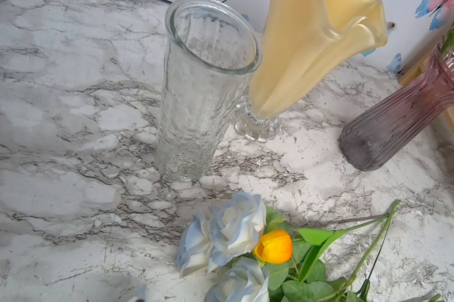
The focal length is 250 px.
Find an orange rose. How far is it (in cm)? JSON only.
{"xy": [274, 248], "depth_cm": 25.2}
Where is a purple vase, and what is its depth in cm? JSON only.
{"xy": [451, 82], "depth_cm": 32.2}
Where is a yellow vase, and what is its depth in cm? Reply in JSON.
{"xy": [330, 25], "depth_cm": 22.8}
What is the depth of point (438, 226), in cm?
52.8
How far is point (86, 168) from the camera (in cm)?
30.5
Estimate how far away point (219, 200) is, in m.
0.36
